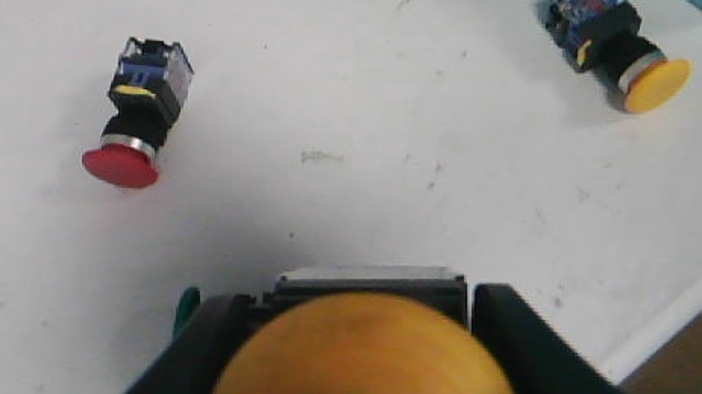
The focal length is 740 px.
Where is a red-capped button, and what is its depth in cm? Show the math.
Pixel: (115, 164)
Endpoints: (83, 153), (157, 177)
Size in pixels = √((157 − 83)² + (177 − 153)²) = 78 px
Real size ≈ 3.8 cm
Depth = focal length × real size ÷ size in pixels = 740 × 3.8 ÷ 78 = 36.1 cm
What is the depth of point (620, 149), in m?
0.399
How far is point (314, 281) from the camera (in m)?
0.099
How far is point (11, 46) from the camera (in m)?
0.447
